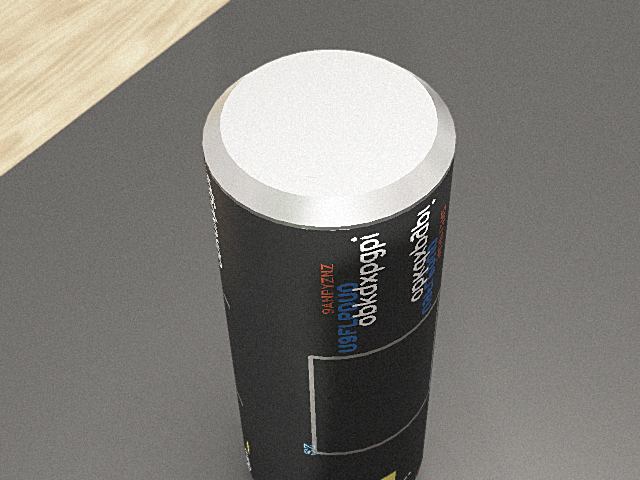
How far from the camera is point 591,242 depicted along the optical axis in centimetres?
37.4

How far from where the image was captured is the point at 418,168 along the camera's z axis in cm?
21.2

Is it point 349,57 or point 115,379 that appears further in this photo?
point 115,379

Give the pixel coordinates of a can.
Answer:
(331, 260)

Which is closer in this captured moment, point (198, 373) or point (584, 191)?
point (198, 373)

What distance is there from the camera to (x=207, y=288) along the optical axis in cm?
36.4

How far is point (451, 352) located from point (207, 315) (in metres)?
0.082

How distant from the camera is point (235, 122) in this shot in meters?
0.221

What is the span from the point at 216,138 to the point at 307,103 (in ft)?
0.068

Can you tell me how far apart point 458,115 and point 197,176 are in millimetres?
105

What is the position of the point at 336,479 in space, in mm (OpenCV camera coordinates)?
(4, 63, 282)

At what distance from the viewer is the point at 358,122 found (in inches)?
8.67

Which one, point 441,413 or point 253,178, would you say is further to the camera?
point 441,413

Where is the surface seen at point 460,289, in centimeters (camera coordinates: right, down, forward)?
(4.8, 1.7, 36.2)

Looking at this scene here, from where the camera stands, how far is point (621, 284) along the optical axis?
1.187 feet

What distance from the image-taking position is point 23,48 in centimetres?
159.4

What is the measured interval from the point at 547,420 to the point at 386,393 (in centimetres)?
9.1

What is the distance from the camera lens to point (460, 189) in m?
0.393
